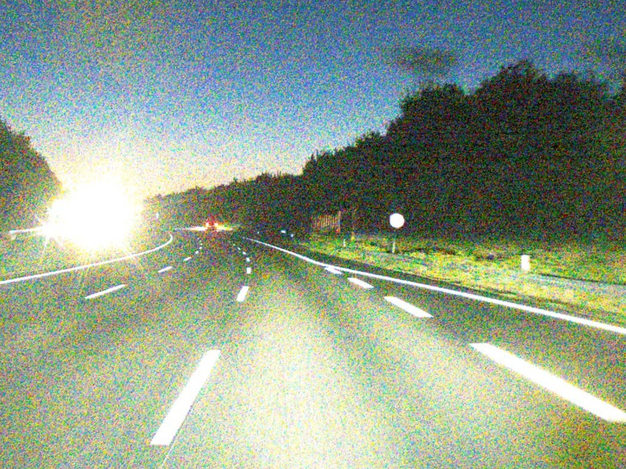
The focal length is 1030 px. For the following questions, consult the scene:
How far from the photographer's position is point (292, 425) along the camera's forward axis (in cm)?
837

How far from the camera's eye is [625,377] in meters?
11.3

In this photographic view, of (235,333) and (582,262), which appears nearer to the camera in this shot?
(235,333)

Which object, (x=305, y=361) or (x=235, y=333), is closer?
(x=305, y=361)

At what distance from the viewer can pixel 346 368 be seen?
39.2ft

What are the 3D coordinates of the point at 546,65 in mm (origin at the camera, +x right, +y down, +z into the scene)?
(12929, -8933, 56748)

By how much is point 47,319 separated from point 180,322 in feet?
8.23

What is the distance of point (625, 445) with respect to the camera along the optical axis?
7559 millimetres

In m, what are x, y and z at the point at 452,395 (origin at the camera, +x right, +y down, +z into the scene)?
(1.38, 1.51, 10.13)

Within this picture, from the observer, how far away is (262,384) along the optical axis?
10.9m

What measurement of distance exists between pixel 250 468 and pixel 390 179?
61482 mm

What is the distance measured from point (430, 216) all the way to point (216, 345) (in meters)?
48.8

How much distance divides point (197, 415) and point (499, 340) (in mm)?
7349

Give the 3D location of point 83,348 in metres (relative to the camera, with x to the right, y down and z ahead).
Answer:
(-3.11, 1.47, 13.95)

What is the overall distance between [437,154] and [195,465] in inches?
2129

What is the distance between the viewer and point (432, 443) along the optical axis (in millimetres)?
7663

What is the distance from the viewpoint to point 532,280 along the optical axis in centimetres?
3360

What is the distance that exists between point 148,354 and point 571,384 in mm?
5426

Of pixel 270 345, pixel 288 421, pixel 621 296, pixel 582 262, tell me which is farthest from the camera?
pixel 582 262

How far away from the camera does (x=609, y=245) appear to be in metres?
33.1

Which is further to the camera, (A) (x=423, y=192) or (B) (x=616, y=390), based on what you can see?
(A) (x=423, y=192)

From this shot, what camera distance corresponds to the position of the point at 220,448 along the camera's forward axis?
7.44m

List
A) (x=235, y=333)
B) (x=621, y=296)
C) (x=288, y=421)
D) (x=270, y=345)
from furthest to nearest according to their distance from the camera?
(x=621, y=296) > (x=235, y=333) > (x=270, y=345) > (x=288, y=421)
